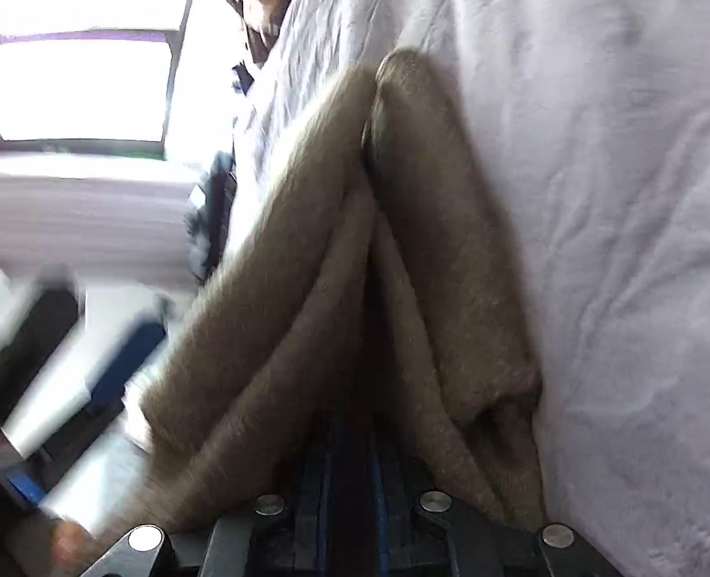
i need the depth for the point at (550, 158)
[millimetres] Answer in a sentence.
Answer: The distance between the lens and the point at (550, 158) is 82 mm.
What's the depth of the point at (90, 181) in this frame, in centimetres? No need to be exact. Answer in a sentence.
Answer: The z-distance from the camera to the point at (90, 181) is 173 cm.
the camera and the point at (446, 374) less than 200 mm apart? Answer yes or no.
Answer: yes
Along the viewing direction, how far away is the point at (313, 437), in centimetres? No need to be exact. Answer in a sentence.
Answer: The camera is separated from the point at (313, 437) by 10 cm.
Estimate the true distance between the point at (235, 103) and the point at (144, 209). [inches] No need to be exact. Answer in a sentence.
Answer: The segment joining the point at (235, 103) and the point at (144, 209) has a length of 53 in.
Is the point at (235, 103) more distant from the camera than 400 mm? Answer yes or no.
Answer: yes
